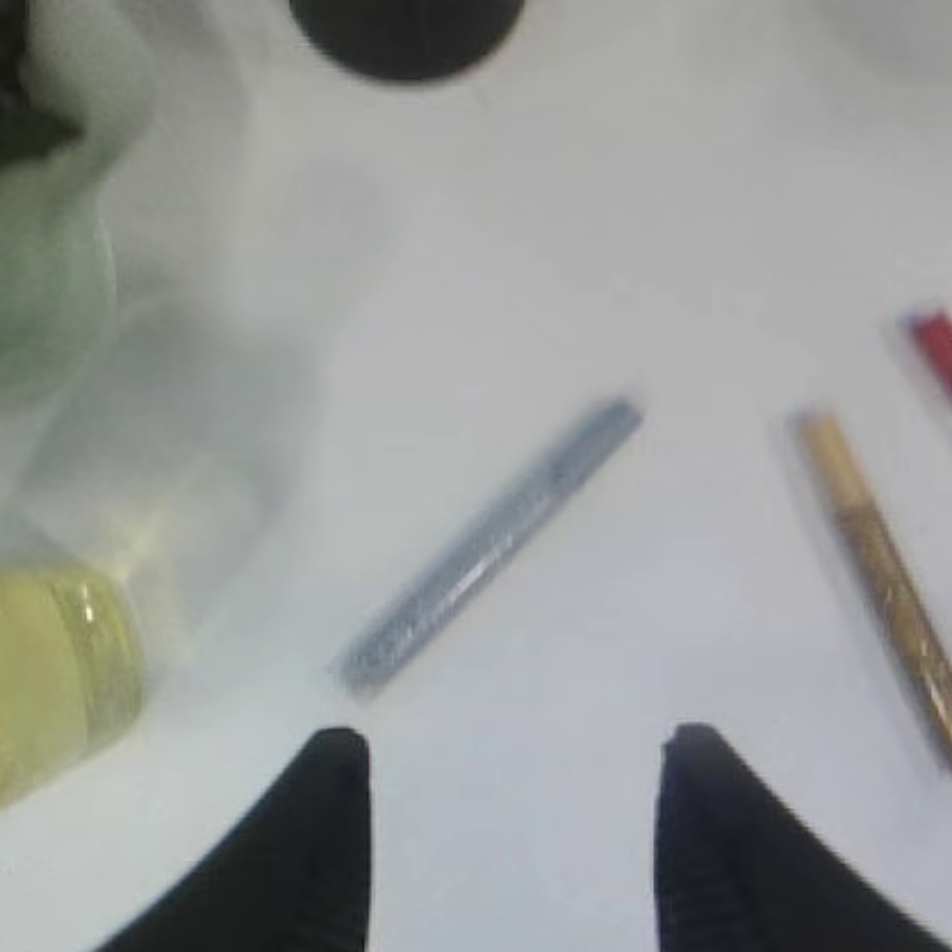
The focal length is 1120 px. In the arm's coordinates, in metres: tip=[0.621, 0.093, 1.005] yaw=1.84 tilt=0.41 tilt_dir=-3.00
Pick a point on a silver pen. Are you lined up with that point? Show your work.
Silver pen: pixel (490, 545)
Going straight down, the gripper lands at: (466, 634)
Offset right in the picture ≈ 0.008 m
Offset up in the picture ≈ 0.028 m
Picture right, in the arm's axes = (cos(yaw), sin(yaw)) = (cos(1.84), sin(1.84)) = (-0.266, 0.964)
Picture up, in the arm's axes = (-sin(yaw), cos(yaw)) = (-0.964, -0.266)
Move = offset right × picture right + offset up × picture up = 0.008 × (-0.266, 0.964) + 0.028 × (-0.964, -0.266) = (-0.029, 0.000) m
New position = tip + move = (0.621, 0.093) + (-0.029, 0.000) = (0.592, 0.093) m
Distance to move = √((-0.029)² + 0.000²) = 0.029 m
Lined up (within 0.02 m)? 0.029 ≥ 0.02, so no
